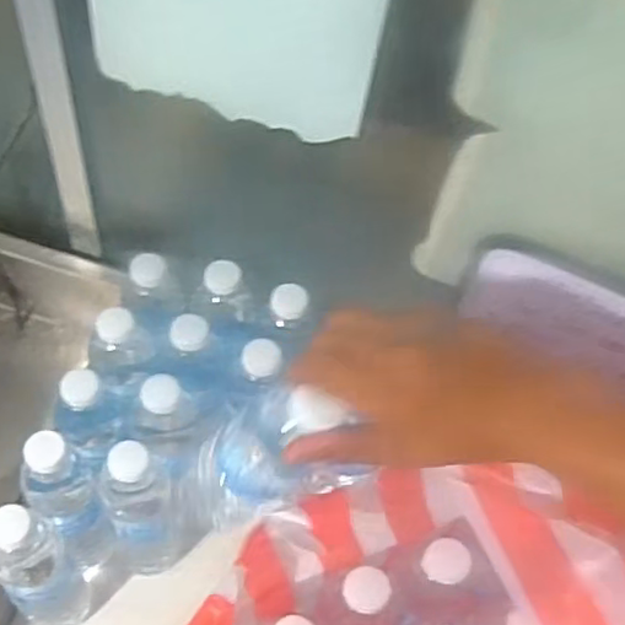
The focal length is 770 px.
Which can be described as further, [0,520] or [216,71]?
[216,71]

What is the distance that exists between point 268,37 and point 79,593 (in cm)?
46.9

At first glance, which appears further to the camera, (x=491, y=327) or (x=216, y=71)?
(x=216, y=71)

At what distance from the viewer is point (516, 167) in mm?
559

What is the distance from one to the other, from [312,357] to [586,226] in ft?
0.862

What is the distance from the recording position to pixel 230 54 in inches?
22.04

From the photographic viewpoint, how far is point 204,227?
2.341 feet

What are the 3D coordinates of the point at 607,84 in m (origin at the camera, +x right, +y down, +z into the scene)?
(0.169, -0.131, 0.503)

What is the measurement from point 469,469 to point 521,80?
0.800ft

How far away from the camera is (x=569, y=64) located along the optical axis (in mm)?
498

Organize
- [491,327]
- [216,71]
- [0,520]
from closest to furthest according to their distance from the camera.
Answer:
[491,327] < [0,520] < [216,71]

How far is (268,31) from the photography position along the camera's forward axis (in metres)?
0.540

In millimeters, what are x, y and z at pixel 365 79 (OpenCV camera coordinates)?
(31, -148, 534)

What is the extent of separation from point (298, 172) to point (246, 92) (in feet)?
0.442

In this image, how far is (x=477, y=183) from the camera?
573 millimetres

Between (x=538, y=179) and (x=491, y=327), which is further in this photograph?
(x=538, y=179)

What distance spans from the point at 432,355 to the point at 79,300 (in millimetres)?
483

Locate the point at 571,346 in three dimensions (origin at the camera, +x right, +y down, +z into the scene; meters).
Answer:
(0.194, 0.030, 0.621)

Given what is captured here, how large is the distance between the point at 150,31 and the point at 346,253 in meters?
0.266

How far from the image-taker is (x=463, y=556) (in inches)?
21.15

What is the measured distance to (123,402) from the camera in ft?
2.089

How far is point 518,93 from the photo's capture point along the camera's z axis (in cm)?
51.9

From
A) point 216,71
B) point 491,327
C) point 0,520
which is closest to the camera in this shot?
point 491,327
